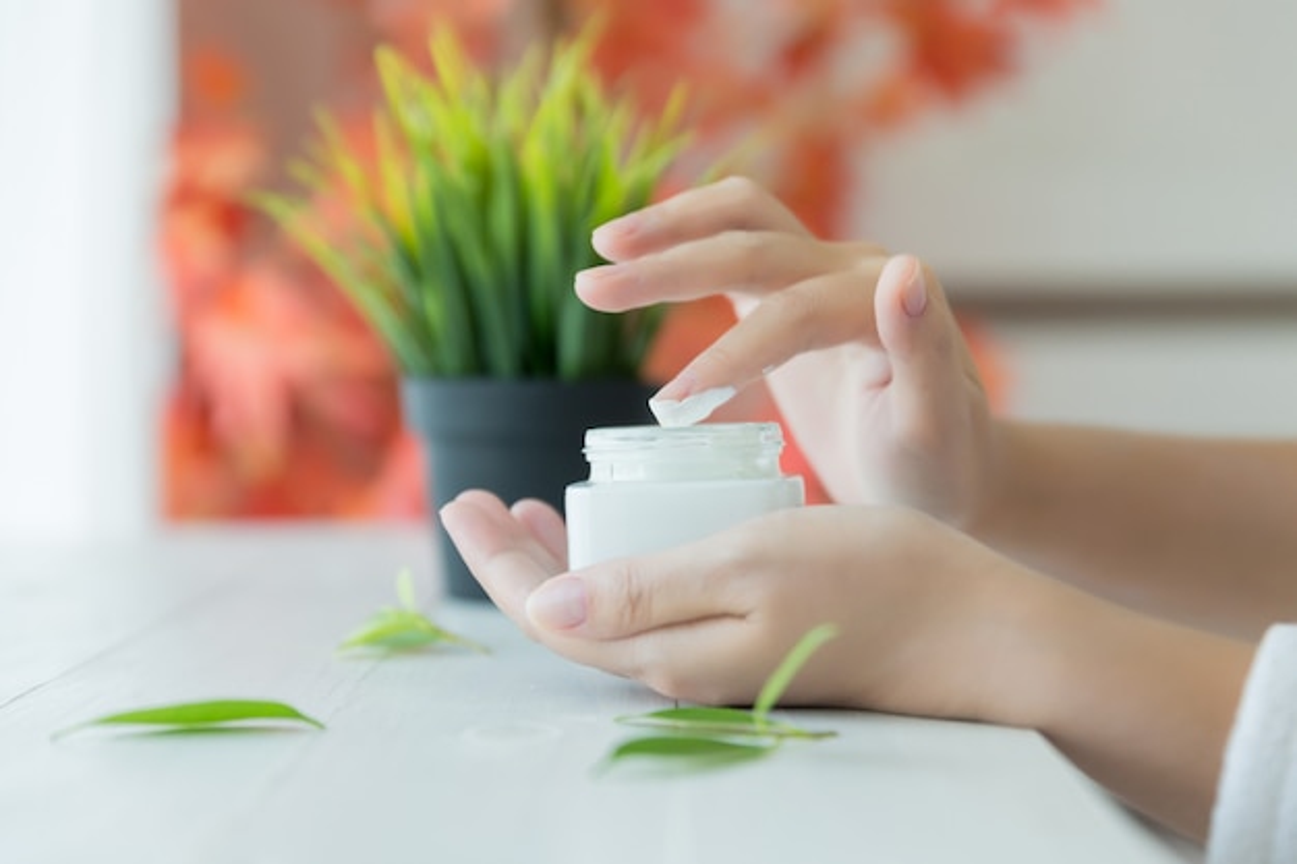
I need the actual distance from the leaf on table near 204,715 to the white cream jar near 674,485, not the on-screen one.
A) 102 mm
B) 146 mm
B
Quick check: how far is the potted plant near 490,257 from the surface at 827,400?
A) 88 mm
B) 158 mm
B
For this image, determine the depth of the black flower pot near 510,442.
A) 446 mm
B) 910 mm
C) 3783 mm
D) 1855 mm
B
Need to know if the potted plant near 490,257 is further from the camera than the white cream jar near 674,485.
A) Yes
B) No
A
Find the depth of the leaf on table near 204,715.
A) 621 mm
B) 305 mm
A
Who is nearer to the camera, the surface at 738,552 or the surface at 827,400?
A) the surface at 827,400
B) the surface at 738,552
B
What's the depth of the surface at 1053,690 in this frame?
A) 637 mm
B) 302 mm
C) 68 mm
D) 143 mm
A
Please tell me the depth of the surface at 804,417 as seen from the camera.
A) 2450 mm
B) 1435 mm
C) 840 mm
C
